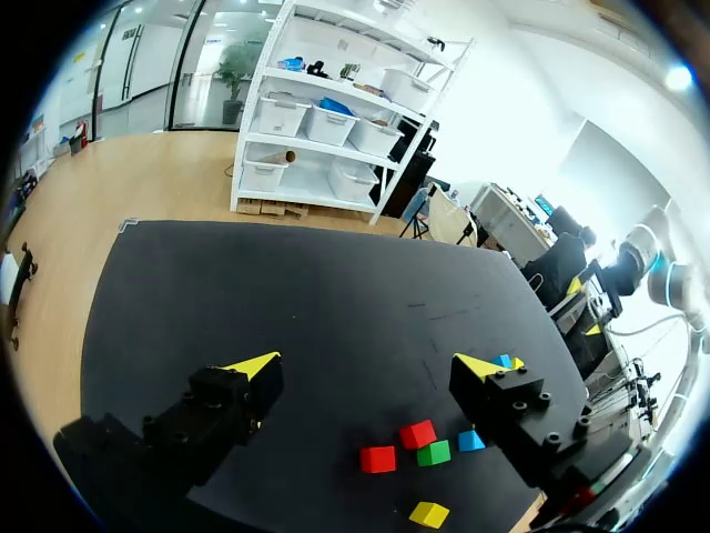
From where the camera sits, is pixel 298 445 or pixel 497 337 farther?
pixel 497 337

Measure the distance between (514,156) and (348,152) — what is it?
2582mm

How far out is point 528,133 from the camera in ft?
7.308

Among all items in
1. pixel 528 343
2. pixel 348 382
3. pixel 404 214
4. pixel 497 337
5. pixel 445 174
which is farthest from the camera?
pixel 445 174

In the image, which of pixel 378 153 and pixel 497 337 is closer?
pixel 497 337

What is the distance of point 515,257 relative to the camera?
283.4cm

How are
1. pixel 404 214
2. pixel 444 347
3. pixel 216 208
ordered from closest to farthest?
pixel 444 347 → pixel 216 208 → pixel 404 214

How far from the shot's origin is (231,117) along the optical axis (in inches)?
84.14

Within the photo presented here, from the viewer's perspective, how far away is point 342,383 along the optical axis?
10.44 inches

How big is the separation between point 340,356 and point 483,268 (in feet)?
1.761

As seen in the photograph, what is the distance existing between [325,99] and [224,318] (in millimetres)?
1604

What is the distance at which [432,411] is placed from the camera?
0.920ft

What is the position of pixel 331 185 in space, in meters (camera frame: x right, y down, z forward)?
(-0.276, -0.682, 1.769)

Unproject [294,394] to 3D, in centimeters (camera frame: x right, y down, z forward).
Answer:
(-8.1, 14.1, 23.2)

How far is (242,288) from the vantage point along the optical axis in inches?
11.50

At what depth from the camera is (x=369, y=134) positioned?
4.441 ft

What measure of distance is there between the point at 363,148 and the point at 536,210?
2471mm

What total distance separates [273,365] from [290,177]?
1781mm

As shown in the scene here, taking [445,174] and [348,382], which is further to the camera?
[445,174]

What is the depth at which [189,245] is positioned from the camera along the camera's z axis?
28.9 cm

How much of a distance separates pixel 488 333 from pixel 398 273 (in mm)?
241

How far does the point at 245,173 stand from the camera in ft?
4.149

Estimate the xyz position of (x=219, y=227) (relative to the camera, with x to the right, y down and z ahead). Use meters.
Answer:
(-0.253, -0.076, 0.341)
